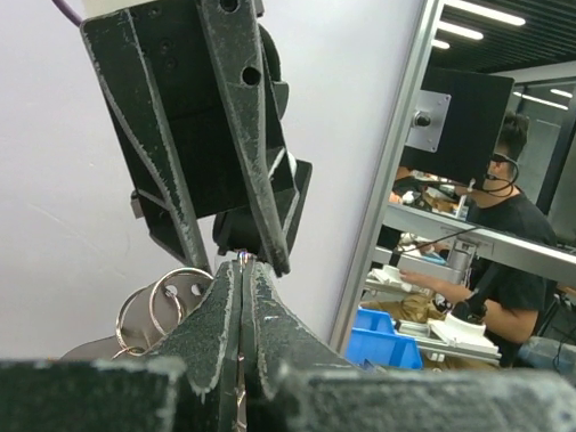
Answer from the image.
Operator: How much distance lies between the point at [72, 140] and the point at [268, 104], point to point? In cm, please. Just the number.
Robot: 66.4
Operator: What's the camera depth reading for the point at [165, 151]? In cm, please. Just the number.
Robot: 19.1
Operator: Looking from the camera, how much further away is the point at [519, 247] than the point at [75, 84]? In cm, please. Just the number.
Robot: 16.7
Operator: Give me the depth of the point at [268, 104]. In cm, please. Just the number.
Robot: 22.9
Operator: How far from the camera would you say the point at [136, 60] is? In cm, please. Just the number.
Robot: 19.5
